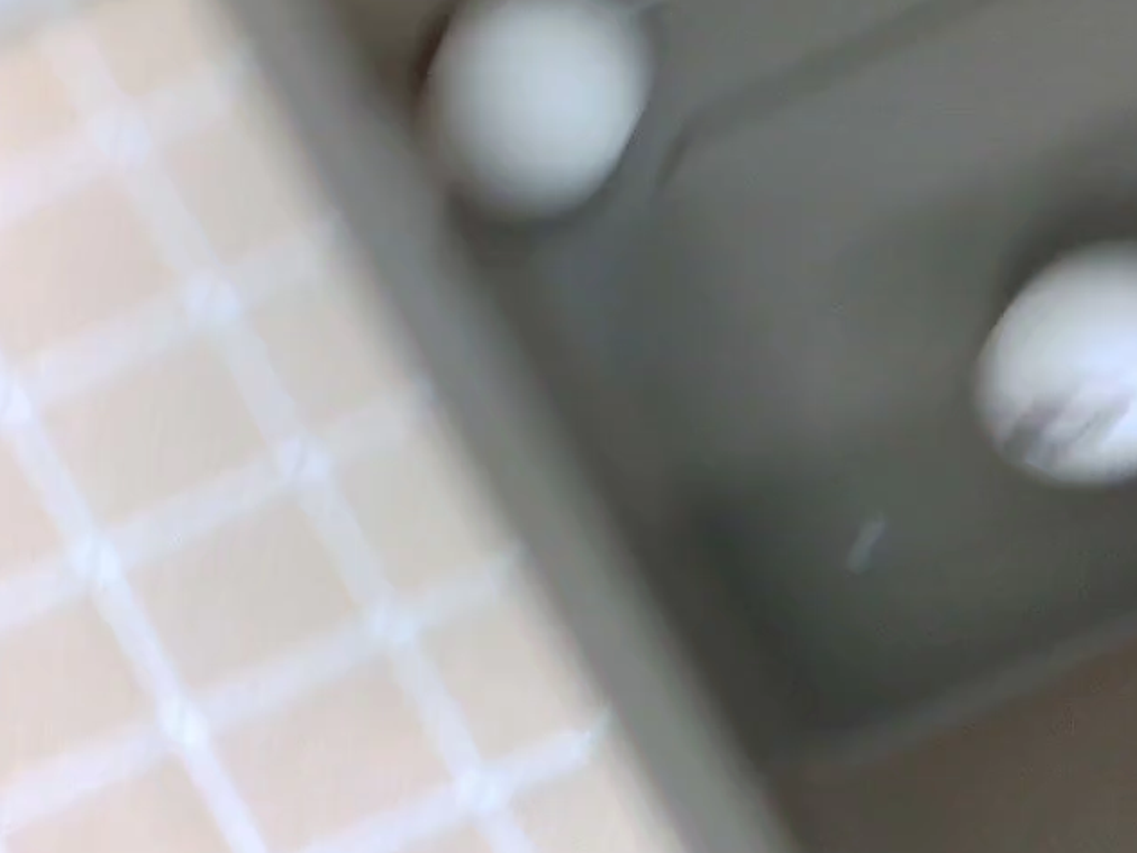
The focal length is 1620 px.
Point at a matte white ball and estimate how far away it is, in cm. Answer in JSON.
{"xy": [537, 87], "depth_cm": 30.3}
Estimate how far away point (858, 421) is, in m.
0.330
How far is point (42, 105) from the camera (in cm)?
33.8
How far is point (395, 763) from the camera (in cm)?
32.8
